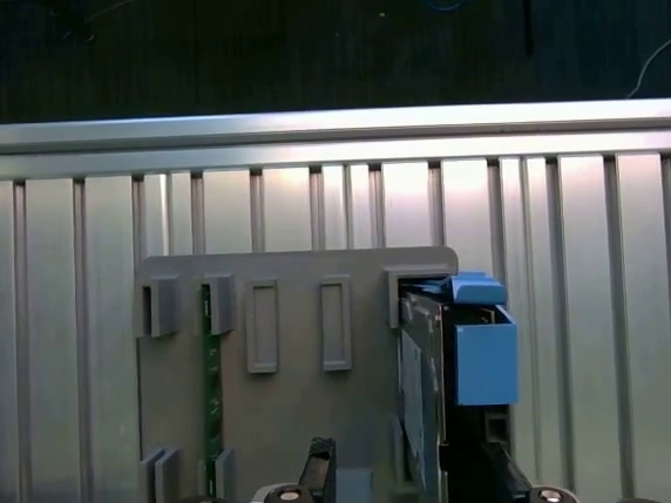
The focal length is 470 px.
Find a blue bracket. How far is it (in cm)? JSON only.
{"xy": [483, 353], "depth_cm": 13.1}
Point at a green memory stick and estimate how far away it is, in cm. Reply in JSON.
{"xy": [212, 408], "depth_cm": 28.1}
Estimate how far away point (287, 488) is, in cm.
10.5
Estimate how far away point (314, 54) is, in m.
1.120
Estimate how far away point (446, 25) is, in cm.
113.0
